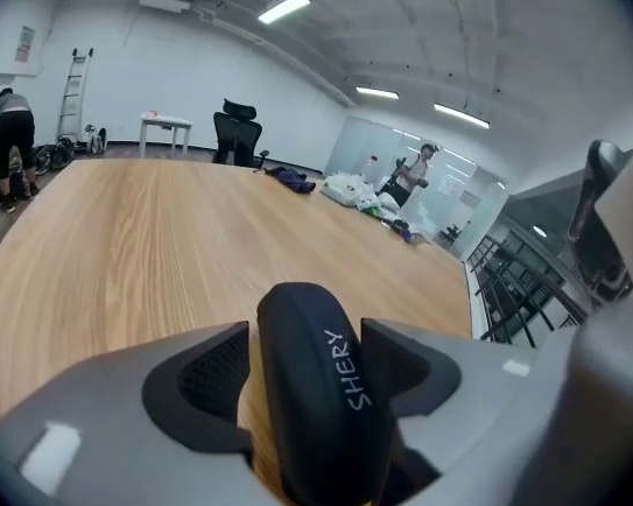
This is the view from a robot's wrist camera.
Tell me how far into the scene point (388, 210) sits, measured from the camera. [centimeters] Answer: Roughly 69.4cm.
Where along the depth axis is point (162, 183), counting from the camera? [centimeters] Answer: Depth: 27.4cm.
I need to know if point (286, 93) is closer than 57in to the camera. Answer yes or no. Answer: No
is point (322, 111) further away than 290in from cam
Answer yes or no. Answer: No
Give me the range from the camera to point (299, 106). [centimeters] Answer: Roughly 400.0cm from the viewpoint.
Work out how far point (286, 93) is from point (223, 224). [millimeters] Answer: roughly 5310mm
